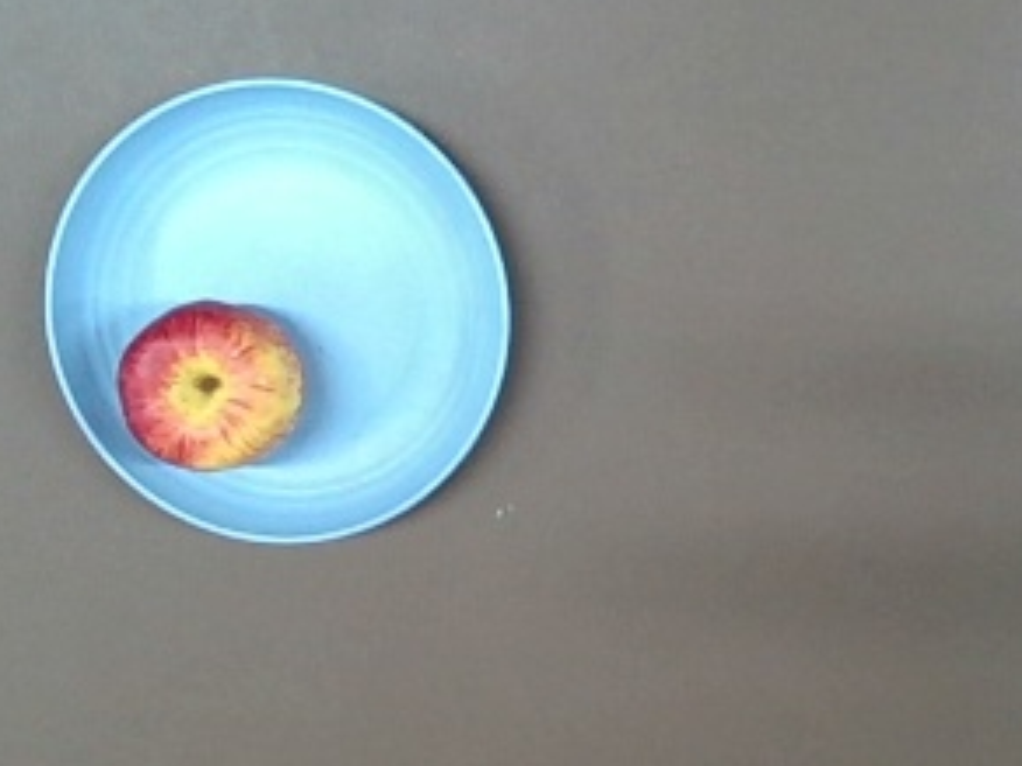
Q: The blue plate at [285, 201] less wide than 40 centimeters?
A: Yes
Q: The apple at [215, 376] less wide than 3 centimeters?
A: No
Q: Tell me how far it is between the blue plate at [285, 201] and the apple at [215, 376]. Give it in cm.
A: About 9.0 centimeters
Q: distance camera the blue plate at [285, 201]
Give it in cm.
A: About 58.8 centimeters
